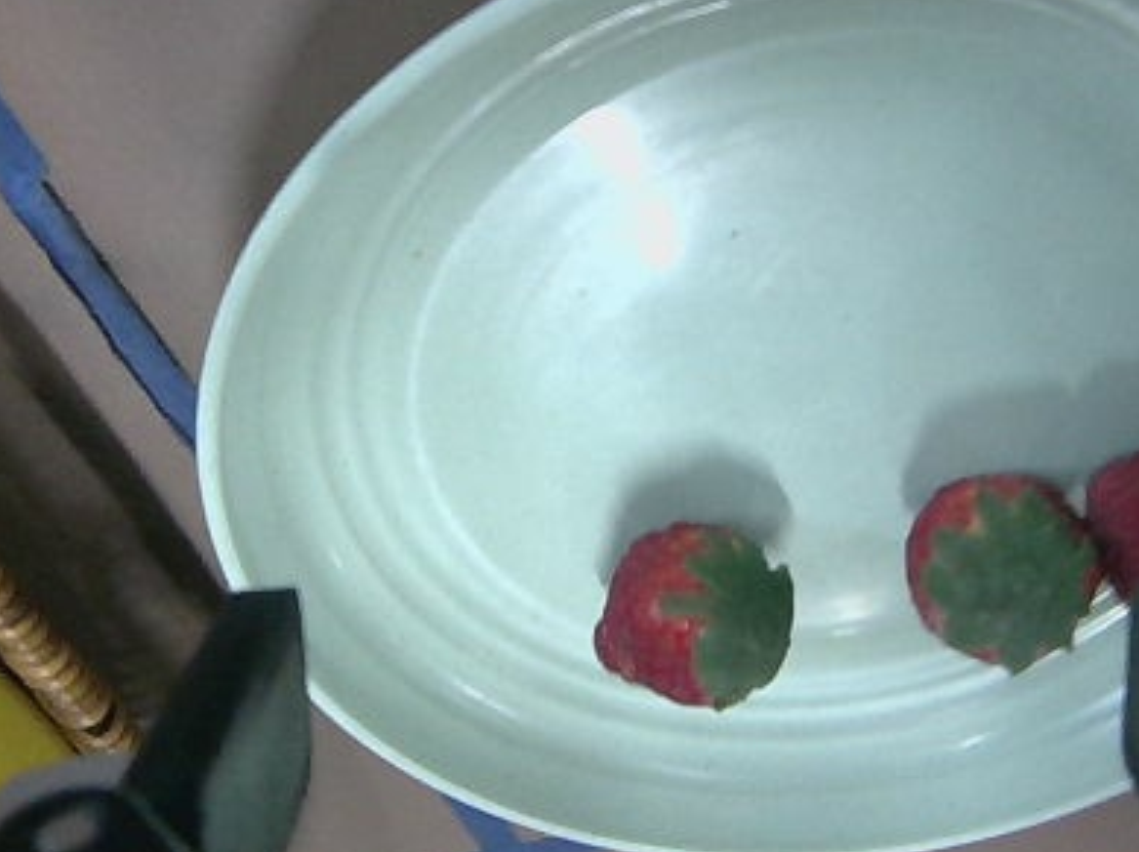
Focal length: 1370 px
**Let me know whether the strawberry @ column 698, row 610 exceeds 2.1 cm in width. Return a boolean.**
True

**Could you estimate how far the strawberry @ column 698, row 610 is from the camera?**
The camera is 9.2 in from the strawberry @ column 698, row 610.

